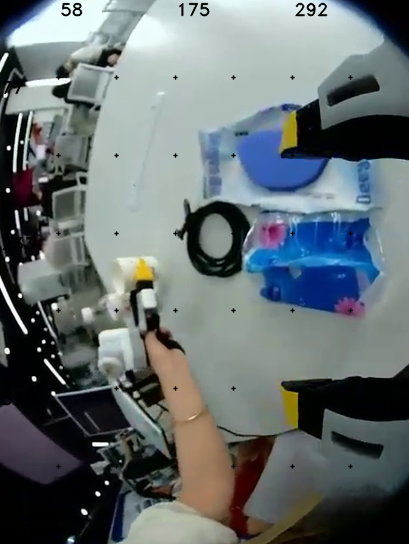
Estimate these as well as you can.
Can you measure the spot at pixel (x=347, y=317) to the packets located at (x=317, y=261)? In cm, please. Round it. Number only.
8

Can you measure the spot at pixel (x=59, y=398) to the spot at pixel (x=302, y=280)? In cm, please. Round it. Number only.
75

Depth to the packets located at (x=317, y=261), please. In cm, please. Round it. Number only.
14

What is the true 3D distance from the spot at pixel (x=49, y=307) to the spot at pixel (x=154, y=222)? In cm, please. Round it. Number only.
570

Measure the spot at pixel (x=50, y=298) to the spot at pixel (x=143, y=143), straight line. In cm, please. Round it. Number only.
541

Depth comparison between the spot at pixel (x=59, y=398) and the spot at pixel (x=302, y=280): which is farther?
spot at pixel (x=59, y=398)

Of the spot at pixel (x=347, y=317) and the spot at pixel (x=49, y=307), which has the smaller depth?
spot at pixel (x=347, y=317)

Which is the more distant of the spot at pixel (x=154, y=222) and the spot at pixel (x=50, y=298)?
spot at pixel (x=50, y=298)

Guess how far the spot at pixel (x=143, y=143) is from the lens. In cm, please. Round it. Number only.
35

